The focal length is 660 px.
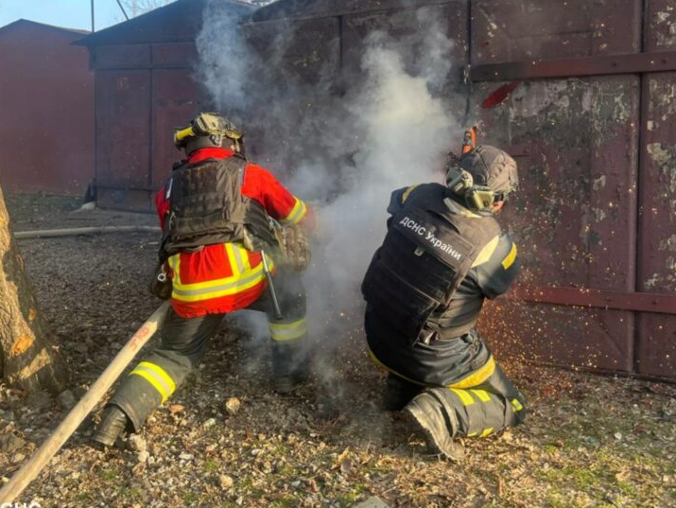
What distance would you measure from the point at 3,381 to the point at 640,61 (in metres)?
4.08

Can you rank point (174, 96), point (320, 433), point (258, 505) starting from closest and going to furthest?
point (258, 505) < point (320, 433) < point (174, 96)

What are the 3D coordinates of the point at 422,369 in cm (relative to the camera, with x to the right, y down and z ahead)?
(44, 60, 345)

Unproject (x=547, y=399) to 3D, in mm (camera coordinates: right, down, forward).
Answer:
(1225, 847, 3883)

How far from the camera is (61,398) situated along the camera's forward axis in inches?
151

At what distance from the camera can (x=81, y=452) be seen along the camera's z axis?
11.1 feet

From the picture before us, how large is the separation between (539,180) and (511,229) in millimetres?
357

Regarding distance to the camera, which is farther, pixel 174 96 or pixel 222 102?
pixel 174 96

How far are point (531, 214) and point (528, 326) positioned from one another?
72cm

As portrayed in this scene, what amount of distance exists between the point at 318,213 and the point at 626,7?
7.80 ft

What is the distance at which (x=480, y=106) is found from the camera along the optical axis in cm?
421

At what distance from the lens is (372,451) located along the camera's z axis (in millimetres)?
3344

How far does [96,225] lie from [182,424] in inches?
262

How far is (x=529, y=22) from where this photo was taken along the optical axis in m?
3.99

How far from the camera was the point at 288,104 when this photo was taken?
16.2 ft

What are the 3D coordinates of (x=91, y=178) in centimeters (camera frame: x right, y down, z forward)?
(-466, -144, 1259)

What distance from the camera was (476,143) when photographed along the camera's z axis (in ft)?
13.9

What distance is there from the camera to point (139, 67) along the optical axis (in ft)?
33.9

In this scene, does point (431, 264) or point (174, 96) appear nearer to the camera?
point (431, 264)

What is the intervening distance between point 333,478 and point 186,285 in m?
1.29

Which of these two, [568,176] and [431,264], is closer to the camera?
[431,264]

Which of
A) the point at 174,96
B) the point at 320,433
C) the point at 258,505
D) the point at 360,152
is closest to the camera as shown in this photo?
the point at 258,505

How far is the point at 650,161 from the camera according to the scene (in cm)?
383
